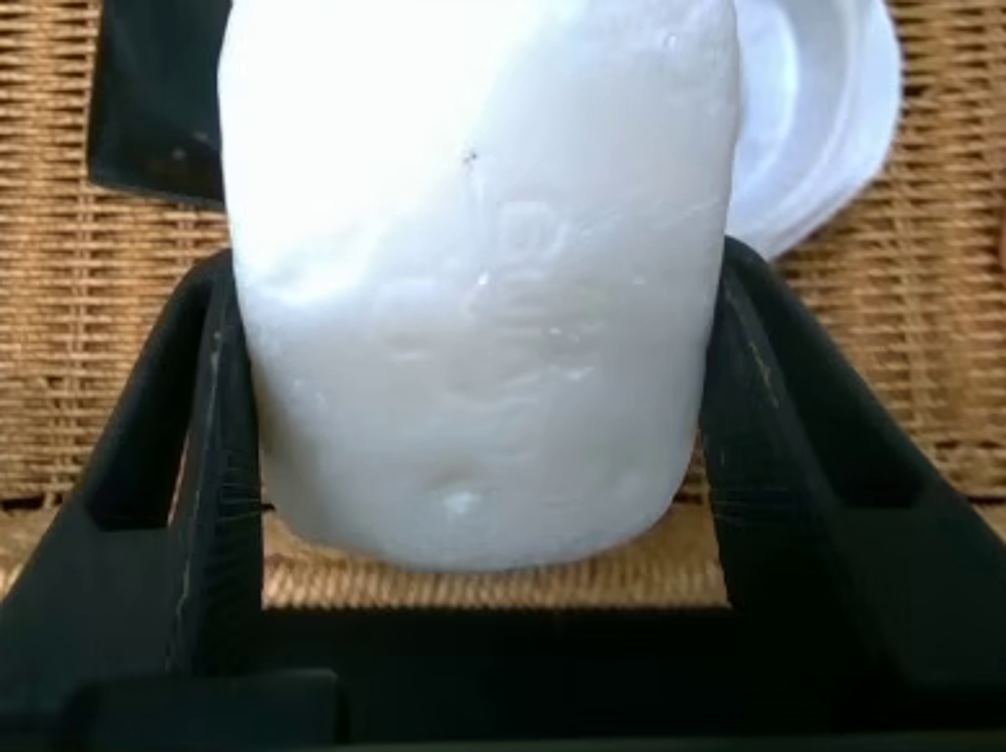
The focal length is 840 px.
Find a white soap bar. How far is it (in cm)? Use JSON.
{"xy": [479, 102], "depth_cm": 9.1}
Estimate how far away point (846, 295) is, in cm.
22.9
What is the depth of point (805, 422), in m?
0.092
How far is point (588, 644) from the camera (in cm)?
22.6
